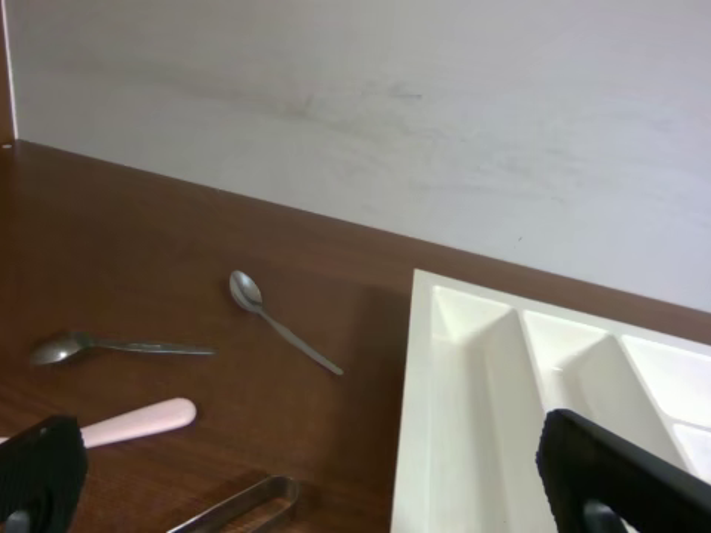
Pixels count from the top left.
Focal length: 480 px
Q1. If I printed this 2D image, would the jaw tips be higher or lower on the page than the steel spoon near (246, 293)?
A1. lower

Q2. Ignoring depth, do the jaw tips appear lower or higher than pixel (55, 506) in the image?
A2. higher

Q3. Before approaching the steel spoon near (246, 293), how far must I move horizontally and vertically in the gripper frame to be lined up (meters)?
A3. 0.063 metres left, 0.142 metres down

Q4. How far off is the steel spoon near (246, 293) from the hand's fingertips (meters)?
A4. 0.348 metres

